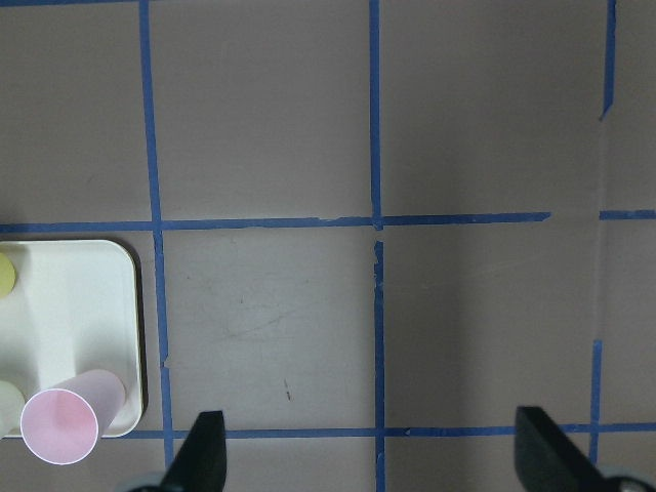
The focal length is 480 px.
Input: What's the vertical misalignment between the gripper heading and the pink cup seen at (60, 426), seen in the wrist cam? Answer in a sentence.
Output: Go 153 mm down.
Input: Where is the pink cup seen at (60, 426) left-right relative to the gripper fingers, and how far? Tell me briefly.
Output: Around 281 mm left.
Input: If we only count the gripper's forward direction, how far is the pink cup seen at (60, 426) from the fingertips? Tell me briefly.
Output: 290 mm.
